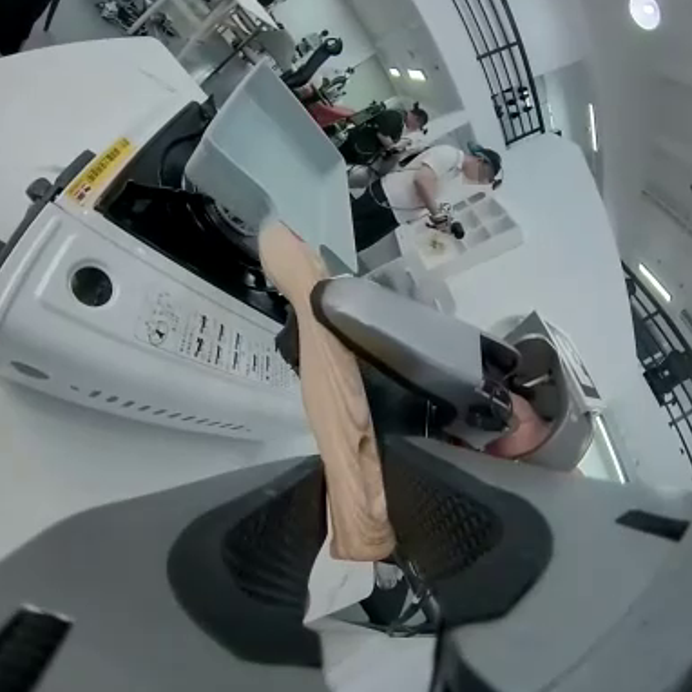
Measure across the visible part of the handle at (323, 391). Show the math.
Real span ≈ 2.4 cm
Endpoints: (303, 396), (361, 382)
Apparent span = √((361 − 303)² + (396 − 382)²) = 60 px
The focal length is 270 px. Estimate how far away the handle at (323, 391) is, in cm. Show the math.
Distance from the camera = focal length × real span ÷ apparent span = 270 × 2.4 ÷ 60 = 10.8 cm
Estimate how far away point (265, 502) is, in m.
0.064
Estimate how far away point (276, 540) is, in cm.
6.7
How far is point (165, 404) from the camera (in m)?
0.150
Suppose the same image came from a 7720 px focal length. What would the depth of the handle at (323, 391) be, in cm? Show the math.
Distance from the camera = focal length × real span ÷ apparent span = 7720 × 2.4 ÷ 60 = 308.8 cm
